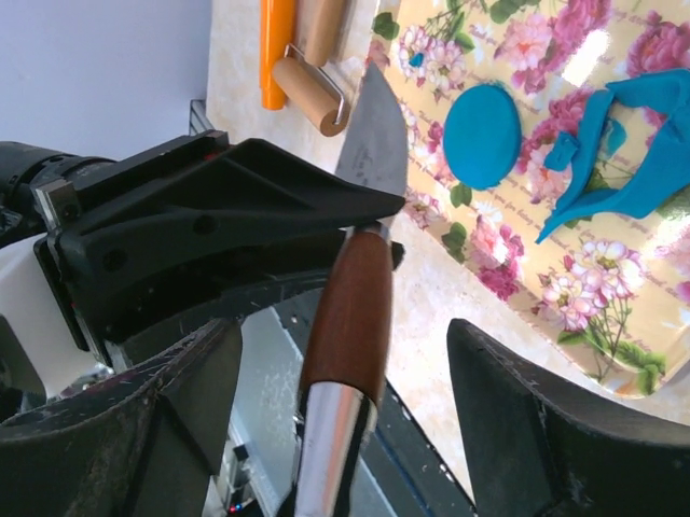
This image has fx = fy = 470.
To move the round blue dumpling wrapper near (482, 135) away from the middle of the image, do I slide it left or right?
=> right
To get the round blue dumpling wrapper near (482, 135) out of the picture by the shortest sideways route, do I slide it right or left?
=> right
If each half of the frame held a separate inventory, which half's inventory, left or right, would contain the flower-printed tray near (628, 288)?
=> right
